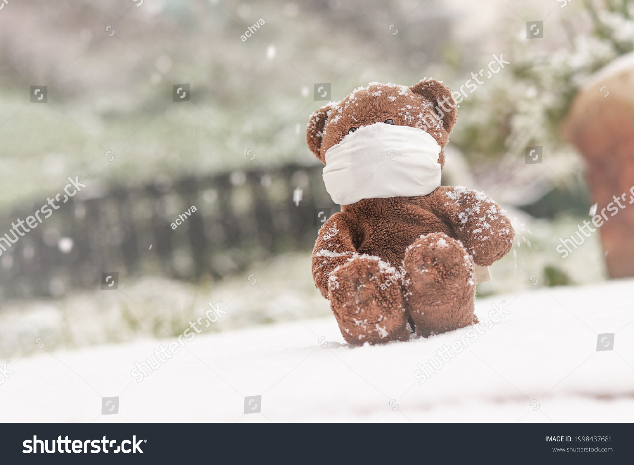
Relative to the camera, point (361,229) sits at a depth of 537mm.
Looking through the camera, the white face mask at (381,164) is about 511mm away.
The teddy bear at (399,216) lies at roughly 525mm from the camera.
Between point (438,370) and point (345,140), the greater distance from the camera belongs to point (345,140).
